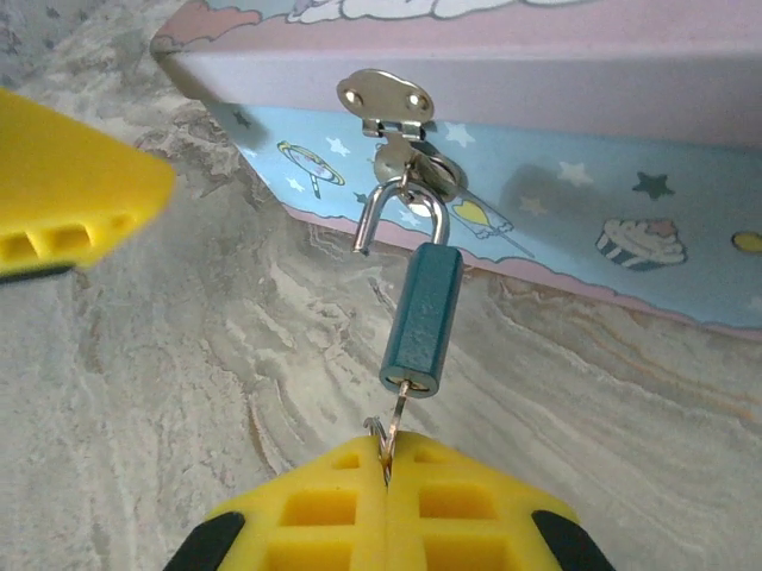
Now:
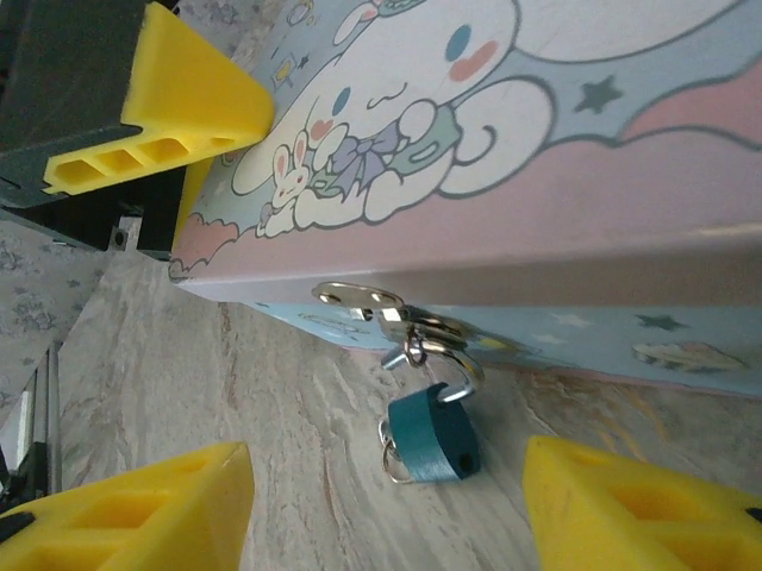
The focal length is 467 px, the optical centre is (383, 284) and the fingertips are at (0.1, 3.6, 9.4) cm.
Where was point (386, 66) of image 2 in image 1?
out of view
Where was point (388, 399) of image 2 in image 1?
[336, 330]
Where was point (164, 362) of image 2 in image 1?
out of view
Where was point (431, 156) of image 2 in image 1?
out of view
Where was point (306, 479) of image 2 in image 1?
[221, 431]
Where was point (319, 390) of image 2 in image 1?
[236, 335]
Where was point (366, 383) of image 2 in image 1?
[303, 319]
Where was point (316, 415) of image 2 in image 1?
[233, 361]
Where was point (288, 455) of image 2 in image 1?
[191, 409]
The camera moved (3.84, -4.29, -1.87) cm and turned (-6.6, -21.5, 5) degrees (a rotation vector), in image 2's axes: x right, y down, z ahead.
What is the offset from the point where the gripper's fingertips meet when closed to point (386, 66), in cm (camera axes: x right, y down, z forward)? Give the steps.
In image 1: out of view, so can't triangulate
Depth by eye ≈ 9.8 cm
Right of the camera = (x − centre x) × depth ÷ focal length = (386 − 383) × 9.8 ÷ 467 = 0.1 cm
Down from the camera = (y − centre y) × depth ÷ focal length = (66 − 284) × 9.8 ÷ 467 = -4.6 cm
Offset = (right, down, depth) − fingertips = (0.1, -4.6, 9.8) − (0.1, 3.6, 9.4) = (0.0, -8.2, 0.4) cm
Between the fingers? no
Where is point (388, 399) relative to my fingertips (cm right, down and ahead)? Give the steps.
In image 1: (336, 330)
Lens distortion: small
Without the rotation = (336, 330) rotated by (6.6, 21.5, -5) degrees = (516, 272)
Shift in x = 516 − 388 = 128 px
Pixels from centre = 516 − 383 = 133 px
Depth = (focal length × move right − pixels from centre × move ahead) ÷ shift = (467 × 3.84 − 133 × (-1.87)) ÷ 128 = (1793.28 − (-248.71)) ÷ 128 = 2041.99 ÷ 128 = 16.0 cm
Right of the camera = (x − centre x) × depth ÷ focal length = (388 − 383) × 16.0 ÷ 467 = 0.2 cm
Down from the camera = (y − centre y) × depth ÷ focal length = (399 − 284) × 16.0 ÷ 467 = 3.9 cm
Offset = (right, down, depth) − fingertips = (0.2, 3.9, 16.0) − (0.1, 3.6, 9.4) = (0.1, 0.3, 6.6) cm
Between the fingers? no
